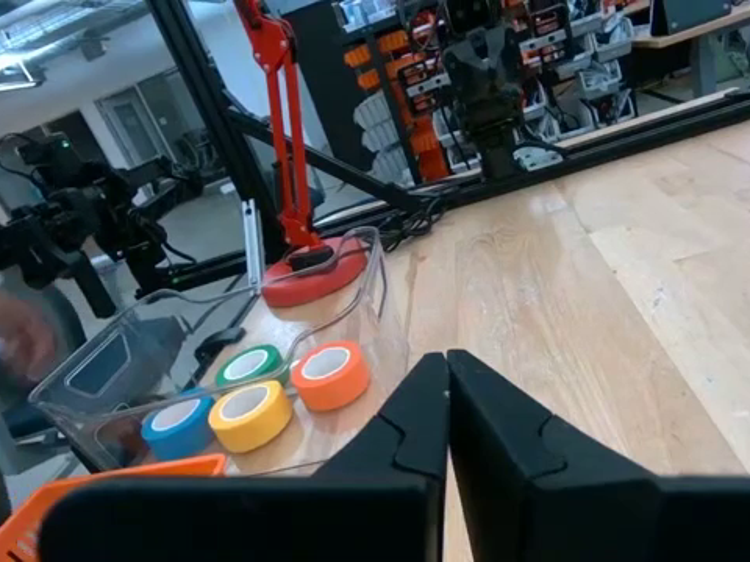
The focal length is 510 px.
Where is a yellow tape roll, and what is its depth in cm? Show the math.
Position in the image: (252, 412)
Endpoints: (216, 434), (287, 398)
Apparent span = √((287 - 216)² + (434 - 398)²) = 80 px
True span ≈ 5.9 cm
Distance = focal length × true span / apparent span = 510 × 5.9 / 80 = 37.6 cm
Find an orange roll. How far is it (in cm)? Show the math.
Position in the image: (332, 377)
Endpoints: (298, 392), (363, 360)
Apparent span = √((363 - 298)² + (392 - 360)²) = 72 px
True span ≈ 5.7 cm
Distance = focal length × true span / apparent span = 510 × 5.7 / 72 = 40.4 cm
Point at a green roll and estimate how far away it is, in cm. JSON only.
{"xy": [258, 359], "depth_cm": 47.0}
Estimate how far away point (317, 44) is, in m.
3.04
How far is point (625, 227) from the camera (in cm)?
50.3
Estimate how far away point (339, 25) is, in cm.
282.6
